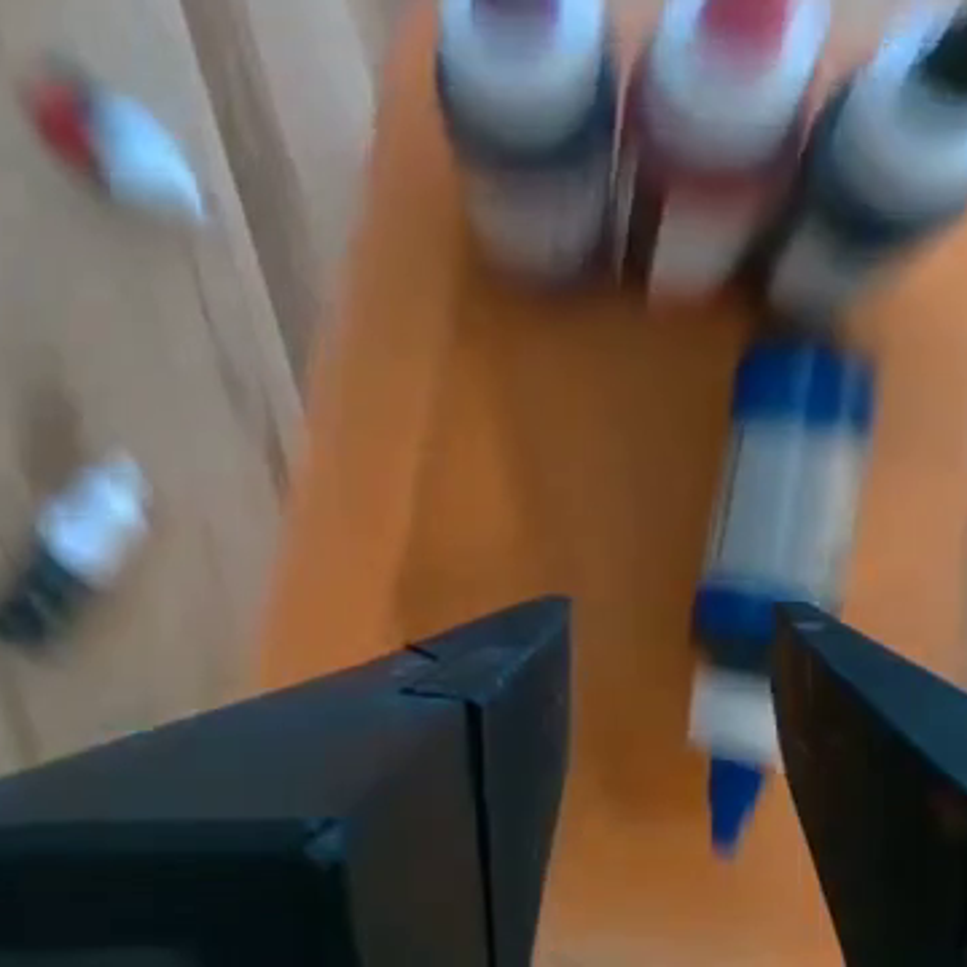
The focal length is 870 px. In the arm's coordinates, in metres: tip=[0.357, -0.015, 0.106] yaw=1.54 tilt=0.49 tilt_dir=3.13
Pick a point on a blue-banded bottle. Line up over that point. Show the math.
Blue-banded bottle: pixel (772, 578)
Where the gripper would land: (647, 615)
Offset right in the image ~ 0.026 m
Offset up in the image ~ 0.009 m
Image right, in the arm's axes = (cos(yaw), sin(yaw)) = (cos(1.54), sin(1.54)) = (0.031, 1.000)
Image up, in the arm's axes = (-sin(yaw), cos(yaw)) = (-1.000, 0.031)
Move = offset right * image right + offset up * image up = 0.026 * (0.031, 1.000) + 0.009 * (-1.000, 0.031) = (-0.008, 0.026) m
Target = tip + move = (0.357, -0.015) + (-0.008, 0.026) = (0.349, 0.011) m
Length of the move = sqrt((-0.008)**2 + 0.026**2) = 0.027 m
Lined up before the move (within 0.02 m)? 0.027 >= 0.02, so no
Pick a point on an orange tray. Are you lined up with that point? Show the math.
Orange tray: pixel (530, 484)
Where the gripper would land: (647, 615)
Offset right in the image ~ -0.030 m
Offset up in the image ~ 0.034 m
Image right, in the arm's axes = (cos(yaw), sin(yaw)) = (cos(1.54), sin(1.54)) = (0.031, 1.000)
Image up, in the arm's axes = (-sin(yaw), cos(yaw)) = (-1.000, 0.031)
Move = offset right * image right + offset up * image up = -0.030 * (0.031, 1.000) + 0.034 * (-1.000, 0.031) = (-0.035, -0.029) m
Target = tip + move = (0.357, -0.015) + (-0.035, -0.029) = (0.322, -0.044) m
Length of the move = sqrt((-0.035)**2 + (-0.029)**2) = 0.045 m
Lined up (within 0.02 m)? 0.045 >= 0.02, so no
